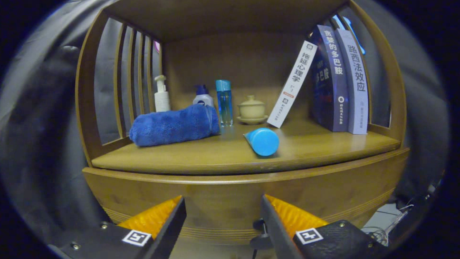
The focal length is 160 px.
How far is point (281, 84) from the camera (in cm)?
44.8
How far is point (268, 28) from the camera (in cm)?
37.9
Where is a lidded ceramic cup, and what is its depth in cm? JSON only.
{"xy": [252, 109], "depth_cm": 38.0}
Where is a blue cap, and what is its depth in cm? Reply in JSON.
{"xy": [202, 89], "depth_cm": 43.2}
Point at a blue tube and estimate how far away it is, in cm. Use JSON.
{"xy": [263, 141], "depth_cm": 16.3}
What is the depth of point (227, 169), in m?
0.16
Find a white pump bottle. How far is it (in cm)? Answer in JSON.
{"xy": [161, 95], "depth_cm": 40.2}
